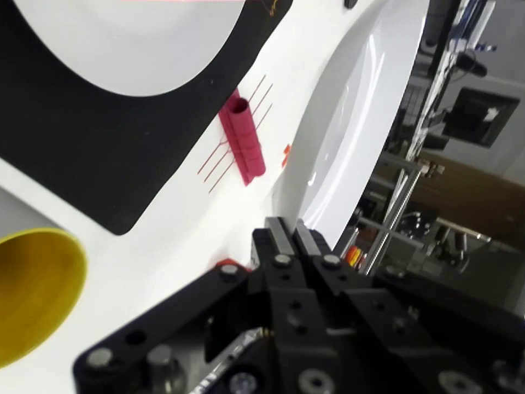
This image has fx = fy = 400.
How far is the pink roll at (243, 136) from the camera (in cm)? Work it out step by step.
True size ≈ 4.0 cm
Opposite edges: (226, 142), (256, 133)
Size in the image = √((256 - 226)² + (142 - 133)²) = 31 px
Depth = focal length · true size / size in the image = 400 · 4.0 / 31 = 51.6 cm
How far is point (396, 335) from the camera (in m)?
0.090
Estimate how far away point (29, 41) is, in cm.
24.6
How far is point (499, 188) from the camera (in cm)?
455.9
